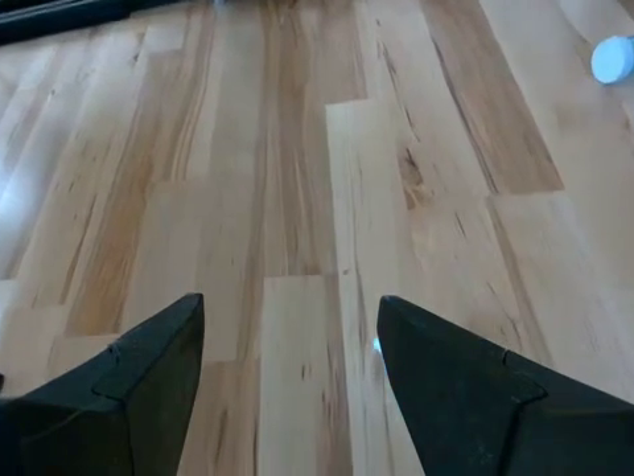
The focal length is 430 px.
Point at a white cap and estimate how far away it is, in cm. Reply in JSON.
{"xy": [614, 54], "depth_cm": 26.4}
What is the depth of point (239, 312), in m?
0.244
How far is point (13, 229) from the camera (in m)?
0.322
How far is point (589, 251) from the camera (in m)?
0.219
